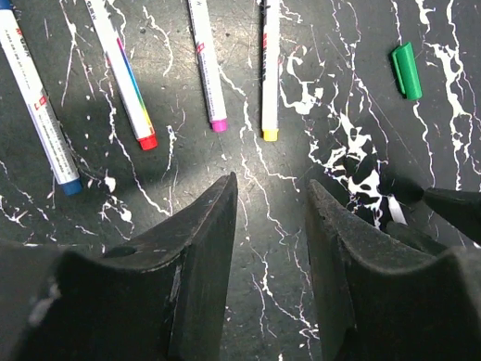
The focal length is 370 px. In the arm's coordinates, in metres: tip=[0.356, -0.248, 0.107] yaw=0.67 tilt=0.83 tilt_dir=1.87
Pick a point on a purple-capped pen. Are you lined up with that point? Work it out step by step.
Purple-capped pen: at (204, 52)
Spot straight below the gripper: (219, 155)
Offset right in the picture ≈ -0.011 m
Offset up in the picture ≈ 0.064 m
Picture right, in the arm's axes = (cos(yaw), sin(yaw)) = (cos(0.67), sin(0.67)) = (0.784, 0.621)
Picture up, in the arm's axes = (-sin(yaw), cos(yaw)) = (-0.621, 0.784)
Move = offset right × picture right + offset up × picture up = -0.011 × (0.784, 0.621) + 0.064 × (-0.621, 0.784) = (-0.048, 0.043) m
Target = tip + move = (0.356, -0.248) + (-0.048, 0.043) = (0.308, -0.205) m
Distance to move = √((-0.048)² + 0.043²) = 0.064 m
Lined up (within 0.02 m)? 0.064 ≥ 0.02, so no
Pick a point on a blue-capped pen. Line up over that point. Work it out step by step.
Blue-capped pen: at (3, 6)
Spot straight below the gripper: (219, 155)
Offset right in the picture ≈ -0.110 m
Offset up in the picture ≈ 0.082 m
Picture right, in the arm's axes = (cos(yaw), sin(yaw)) = (cos(0.67), sin(0.67)) = (0.784, 0.621)
Picture up, in the arm's axes = (-sin(yaw), cos(yaw)) = (-0.621, 0.784)
Move = offset right × picture right + offset up × picture up = -0.110 × (0.784, 0.621) + 0.082 × (-0.621, 0.784) = (-0.137, -0.004) m
Target = tip + move = (0.356, -0.248) + (-0.137, -0.004) = (0.219, -0.252) m
Distance to move = √((-0.137)² + (-0.004)²) = 0.137 m
Lined up already (within 0.02 m)? 0.137 ≥ 0.02, so no
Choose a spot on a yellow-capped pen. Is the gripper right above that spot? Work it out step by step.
Yellow-capped pen: at (271, 29)
Spot straight below the gripper: (219, 155)
Offset right in the picture ≈ 0.031 m
Offset up in the picture ≈ 0.079 m
Picture right, in the arm's axes = (cos(yaw), sin(yaw)) = (cos(0.67), sin(0.67)) = (0.784, 0.621)
Picture up, in the arm's axes = (-sin(yaw), cos(yaw)) = (-0.621, 0.784)
Move = offset right × picture right + offset up × picture up = 0.031 × (0.784, 0.621) + 0.079 × (-0.621, 0.784) = (-0.025, 0.081) m
Target = tip + move = (0.356, -0.248) + (-0.025, 0.081) = (0.331, -0.167) m
Distance to move = √((-0.025)² + 0.081²) = 0.085 m
Lined up (within 0.02 m)? 0.085 ≥ 0.02, so no
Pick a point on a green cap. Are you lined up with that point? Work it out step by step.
Green cap: at (404, 61)
Spot straight below the gripper: (219, 155)
Offset right in the picture ≈ 0.134 m
Offset up in the picture ≈ 0.064 m
Picture right, in the arm's axes = (cos(yaw), sin(yaw)) = (cos(0.67), sin(0.67)) = (0.784, 0.621)
Picture up, in the arm's axes = (-sin(yaw), cos(yaw)) = (-0.621, 0.784)
Move = offset right × picture right + offset up × picture up = 0.134 × (0.784, 0.621) + 0.064 × (-0.621, 0.784) = (0.065, 0.133) m
Target = tip + move = (0.356, -0.248) + (0.065, 0.133) = (0.421, -0.115) m
Distance to move = √(0.065² + 0.133²) = 0.148 m
Lined up (within 0.02 m)? 0.148 ≥ 0.02, so no
